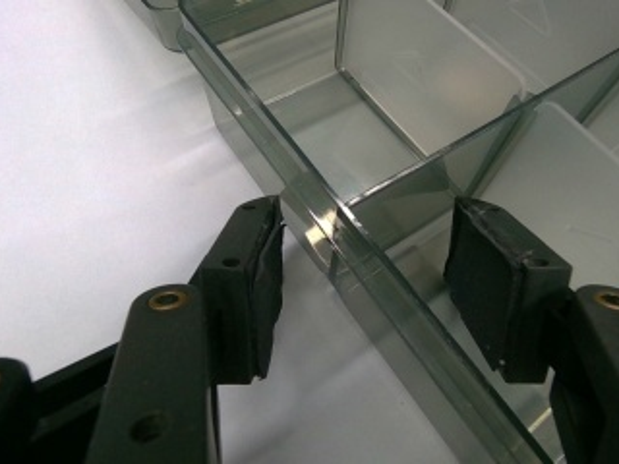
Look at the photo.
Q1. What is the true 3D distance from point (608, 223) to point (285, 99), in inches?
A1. 3.9 inches or so.

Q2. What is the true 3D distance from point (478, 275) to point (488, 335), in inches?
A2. 0.4 inches or so.

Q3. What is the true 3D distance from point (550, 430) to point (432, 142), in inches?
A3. 3.1 inches or so.

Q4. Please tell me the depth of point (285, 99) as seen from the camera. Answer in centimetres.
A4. Its depth is about 13.8 centimetres.

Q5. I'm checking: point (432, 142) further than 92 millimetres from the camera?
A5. Yes

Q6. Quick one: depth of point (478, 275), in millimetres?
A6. The depth is 73 millimetres.

